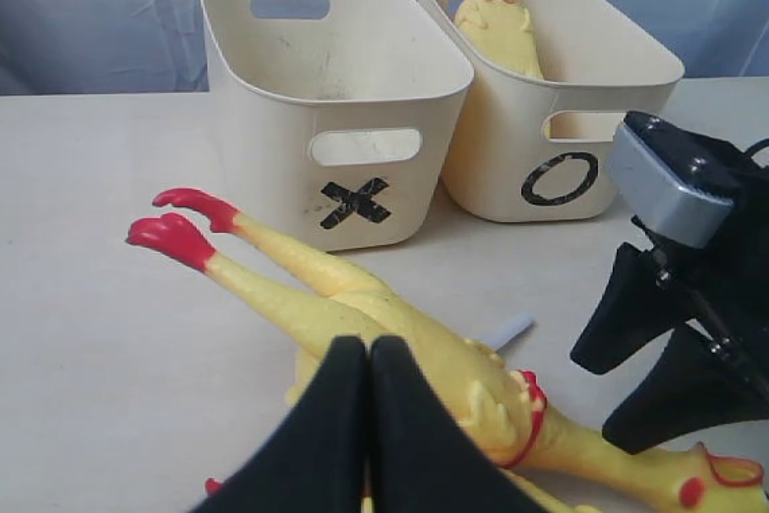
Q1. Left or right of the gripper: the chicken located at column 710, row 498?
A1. Right.

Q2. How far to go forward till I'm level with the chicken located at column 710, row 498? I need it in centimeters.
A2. 16.7 cm.

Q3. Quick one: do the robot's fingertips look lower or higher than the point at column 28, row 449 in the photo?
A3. Higher.

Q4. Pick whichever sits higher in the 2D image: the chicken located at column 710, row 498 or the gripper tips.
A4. The gripper tips.

